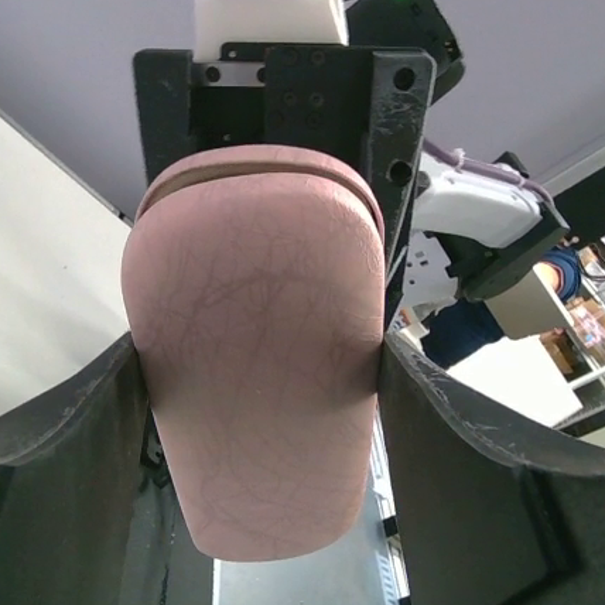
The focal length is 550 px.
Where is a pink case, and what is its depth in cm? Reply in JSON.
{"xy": [256, 272], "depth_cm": 11.9}
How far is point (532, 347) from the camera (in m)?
3.186
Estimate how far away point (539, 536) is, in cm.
6.1
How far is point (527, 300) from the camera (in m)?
1.118
